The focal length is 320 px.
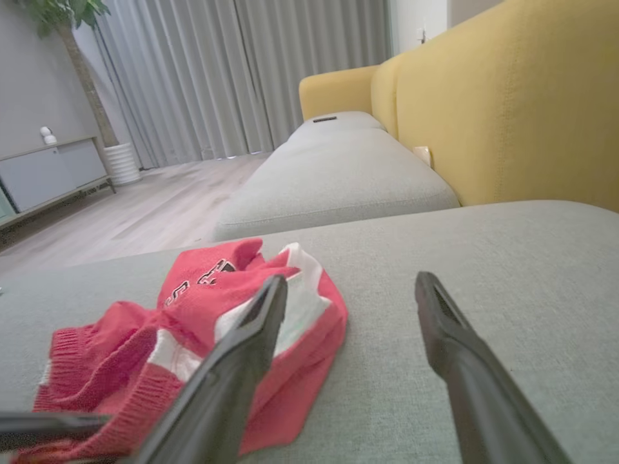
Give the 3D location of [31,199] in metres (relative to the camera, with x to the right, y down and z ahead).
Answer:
(-1.847, -0.213, 2.292)

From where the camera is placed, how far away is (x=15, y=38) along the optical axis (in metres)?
2.765

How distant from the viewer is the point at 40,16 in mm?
2891

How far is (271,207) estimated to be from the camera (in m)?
0.718

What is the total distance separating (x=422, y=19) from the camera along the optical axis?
2.087 meters

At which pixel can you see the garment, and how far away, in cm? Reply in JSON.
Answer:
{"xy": [209, 322], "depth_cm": 18.3}

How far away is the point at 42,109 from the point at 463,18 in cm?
333.3

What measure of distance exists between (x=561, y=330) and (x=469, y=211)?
0.262 metres

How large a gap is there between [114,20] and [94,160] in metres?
1.749

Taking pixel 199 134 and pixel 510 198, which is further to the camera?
pixel 199 134

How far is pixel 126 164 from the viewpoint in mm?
3396

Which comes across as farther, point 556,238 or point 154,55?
point 154,55

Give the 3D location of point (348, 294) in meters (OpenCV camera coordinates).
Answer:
(0.037, 0.059, 0.294)

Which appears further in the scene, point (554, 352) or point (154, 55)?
point (154, 55)

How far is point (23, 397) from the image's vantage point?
0.259 meters

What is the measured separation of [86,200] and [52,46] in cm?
142.8

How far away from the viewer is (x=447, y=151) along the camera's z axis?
2.631ft

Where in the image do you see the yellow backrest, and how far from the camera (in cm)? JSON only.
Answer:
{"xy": [512, 96], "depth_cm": 51.5}

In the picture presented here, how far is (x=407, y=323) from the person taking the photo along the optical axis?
0.247 m
